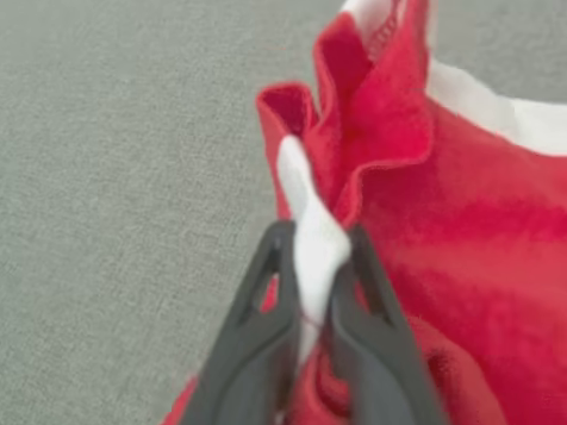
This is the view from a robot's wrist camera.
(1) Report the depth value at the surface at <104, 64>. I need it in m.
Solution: 0.354 metres
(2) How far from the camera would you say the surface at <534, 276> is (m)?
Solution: 0.153 metres
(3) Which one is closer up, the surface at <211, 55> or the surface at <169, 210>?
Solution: the surface at <169, 210>
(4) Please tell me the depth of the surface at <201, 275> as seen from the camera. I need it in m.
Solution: 0.228 metres
